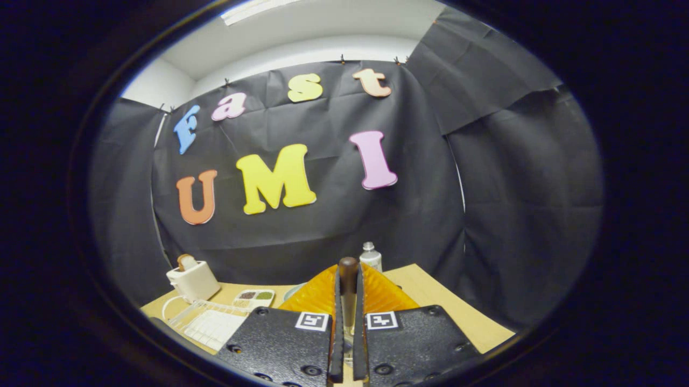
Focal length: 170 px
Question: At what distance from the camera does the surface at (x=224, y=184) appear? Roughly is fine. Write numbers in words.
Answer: sixty-seven centimetres

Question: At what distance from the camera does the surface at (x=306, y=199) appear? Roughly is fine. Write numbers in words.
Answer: seventy-three centimetres

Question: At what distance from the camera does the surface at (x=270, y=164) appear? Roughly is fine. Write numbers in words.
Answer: seventy-two centimetres

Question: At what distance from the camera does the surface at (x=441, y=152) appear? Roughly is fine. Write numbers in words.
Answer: seventy-eight centimetres

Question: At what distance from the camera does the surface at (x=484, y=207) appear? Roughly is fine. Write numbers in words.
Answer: sixty-one centimetres

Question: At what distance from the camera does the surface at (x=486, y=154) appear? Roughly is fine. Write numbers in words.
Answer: fifty-four centimetres

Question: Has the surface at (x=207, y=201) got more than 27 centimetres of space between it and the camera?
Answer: yes

